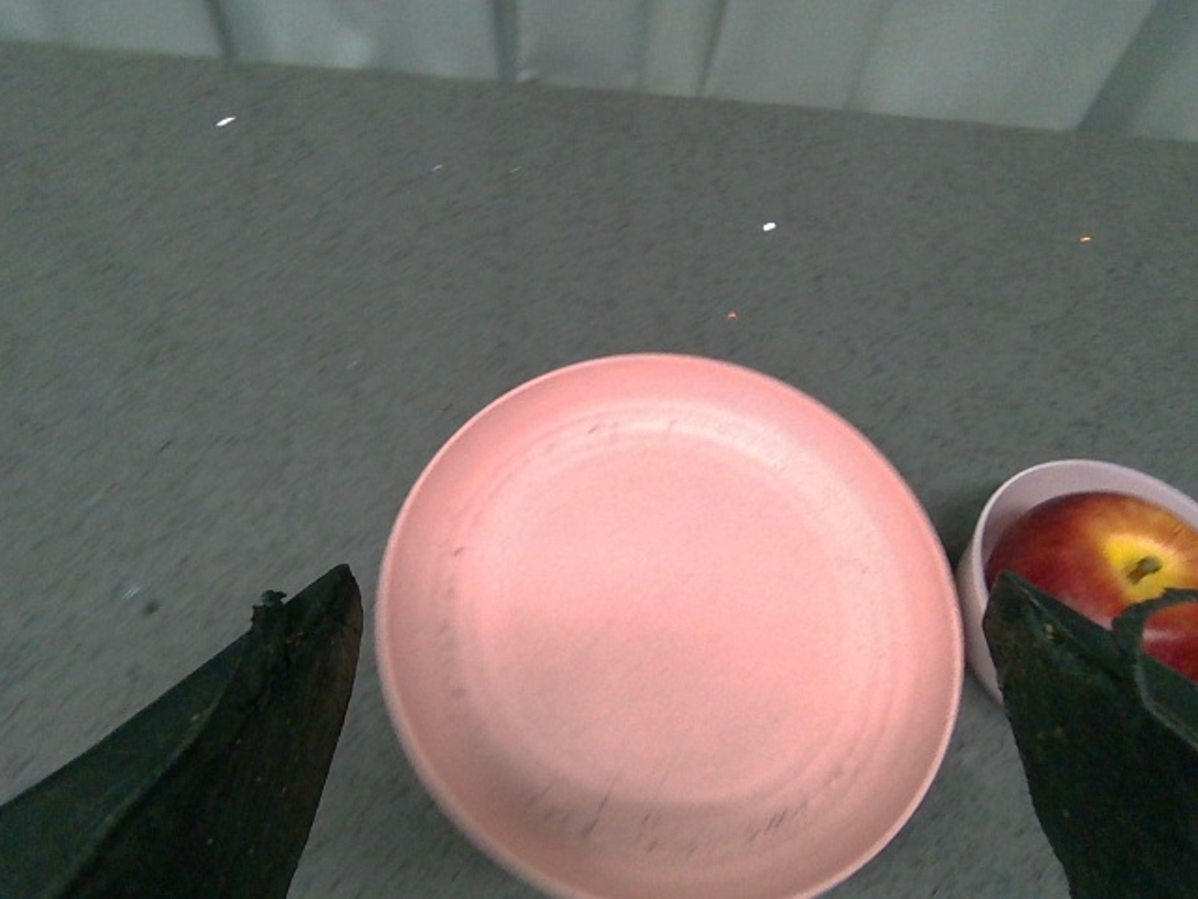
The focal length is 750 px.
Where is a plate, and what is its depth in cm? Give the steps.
Location: (671, 656)
Edges: (377, 626), (961, 626)
Size in pixels = 961 - 377 = 584 px
Real size: about 22.1 cm
Depth = focal length * real size / size in pixels = 750 * 22.1 / 584 = 28.4 cm
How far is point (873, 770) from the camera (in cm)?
27.6
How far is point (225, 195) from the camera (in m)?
0.432
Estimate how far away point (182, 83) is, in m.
0.485
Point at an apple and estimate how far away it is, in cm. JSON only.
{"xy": [1099, 551], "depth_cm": 26.7}
